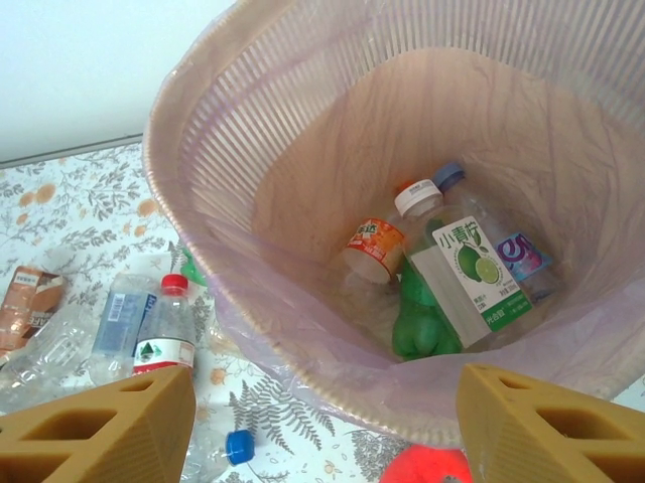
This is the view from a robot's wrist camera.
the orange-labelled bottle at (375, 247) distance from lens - 0.386 m
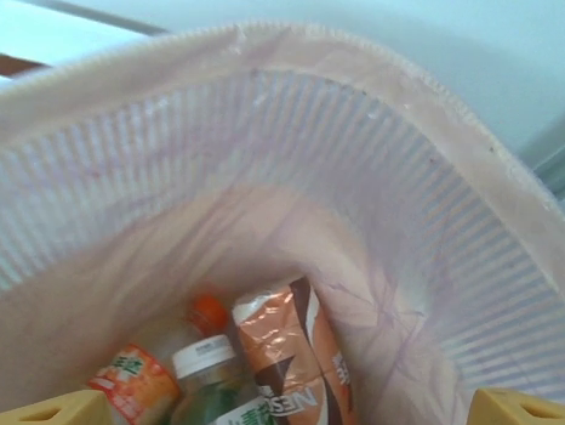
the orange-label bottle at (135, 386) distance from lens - 0.302 m
